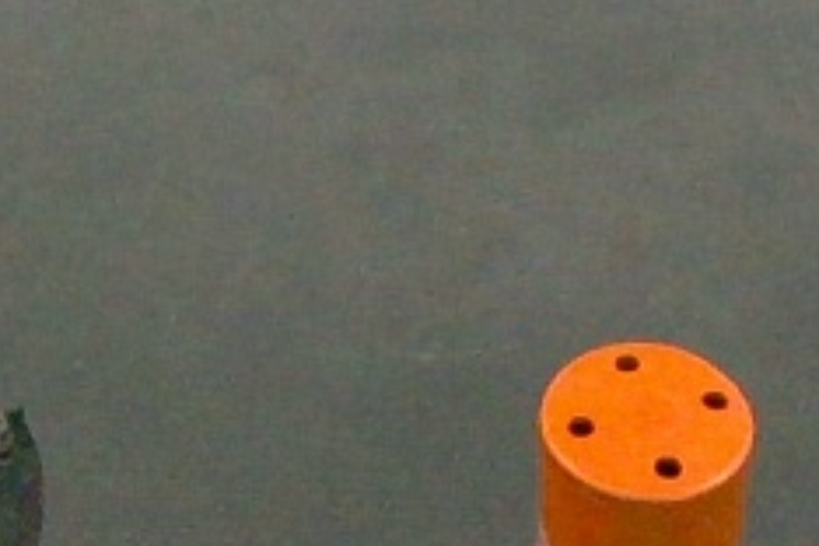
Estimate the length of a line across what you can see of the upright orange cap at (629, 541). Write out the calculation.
True size ≈ 4.1 cm
Edges: (541, 540), (740, 544)
Size in pixels = √((740 − 541)² + (544 − 540)²) = 199 px
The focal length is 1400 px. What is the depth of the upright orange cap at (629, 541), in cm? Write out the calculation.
Distance from the camera = focal length × true size / size in pixels = 1400 × 4.1 / 199 = 28.8 cm
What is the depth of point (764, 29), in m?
0.620
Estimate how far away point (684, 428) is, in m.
0.286
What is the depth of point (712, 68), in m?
0.588
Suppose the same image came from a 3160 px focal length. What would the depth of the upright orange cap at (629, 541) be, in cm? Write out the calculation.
Distance from the camera = focal length × true size / size in pixels = 3160 × 4.1 / 199 = 65.1 cm
